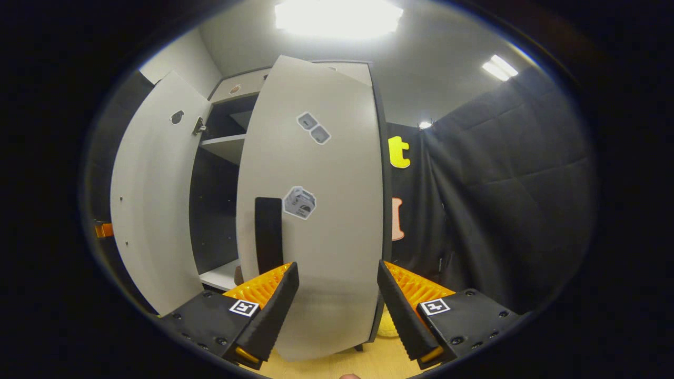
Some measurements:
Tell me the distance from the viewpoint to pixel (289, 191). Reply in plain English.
The distance from the camera to pixel (289, 191) is 10.1 inches.
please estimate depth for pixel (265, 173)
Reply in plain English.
The camera is separated from pixel (265, 173) by 9.9 inches.
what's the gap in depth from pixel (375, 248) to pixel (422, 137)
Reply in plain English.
The difference in camera distance, pixel (422, 137) minus pixel (375, 248), is 35.2 inches.
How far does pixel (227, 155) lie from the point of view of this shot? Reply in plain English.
Pixel (227, 155) is at a depth of 18.7 inches.
